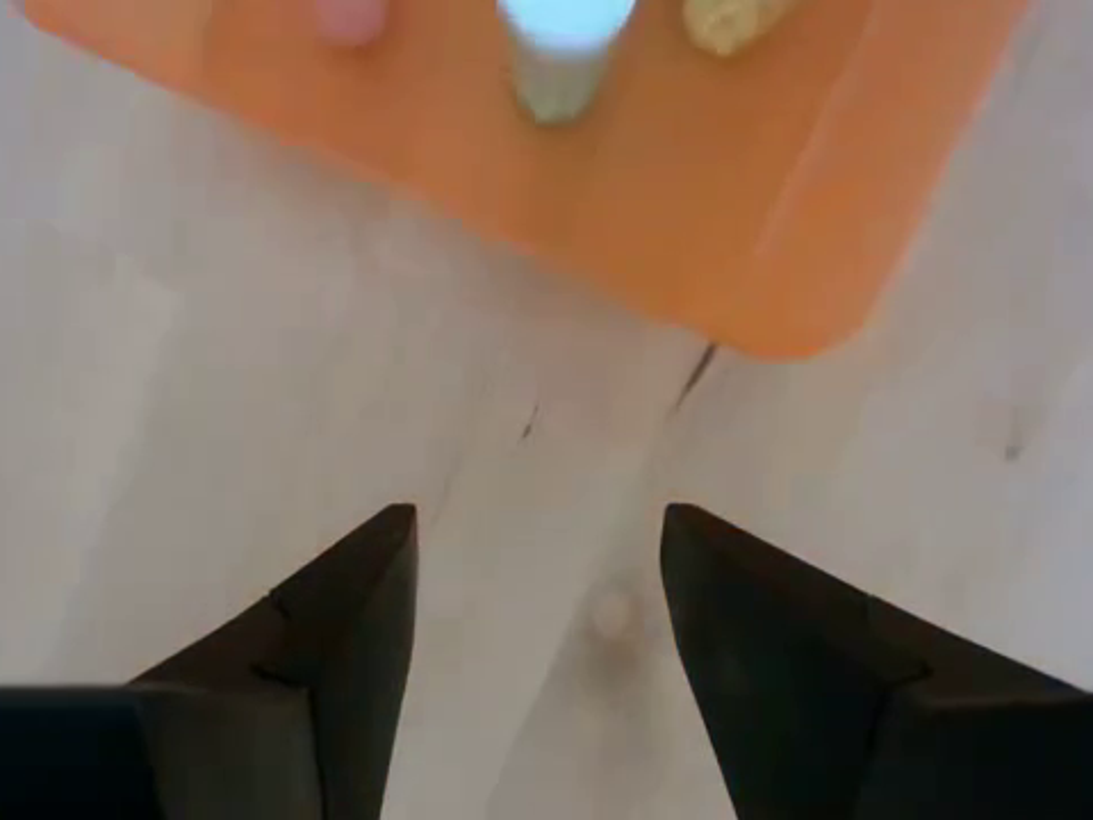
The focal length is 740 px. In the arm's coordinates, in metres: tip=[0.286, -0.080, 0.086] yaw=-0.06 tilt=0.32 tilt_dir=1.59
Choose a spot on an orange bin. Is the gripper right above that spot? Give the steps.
Orange bin: pixel (727, 192)
Where the gripper would land: (515, 473)
Gap right in the picture ≈ 0.057 m
Gap up in the picture ≈ 0.077 m
Picture right, in the arm's axes = (cos(yaw), sin(yaw)) = (cos(-0.06), sin(-0.06)) = (0.998, -0.060)
Picture up, in the arm's axes = (-sin(yaw), cos(yaw)) = (0.060, 0.998)
Move = gap right × picture right + gap up × picture up = 0.057 × (0.998, -0.060) + 0.077 × (0.060, 0.998) = (0.062, 0.073) m
Target = tip + move = (0.286, -0.080) + (0.062, 0.073) = (0.348, -0.007) m
Length of the move = √(0.062² + 0.073²) = 0.096 m
Lined up (within 0.02 m)? 0.096 ≥ 0.02, so no
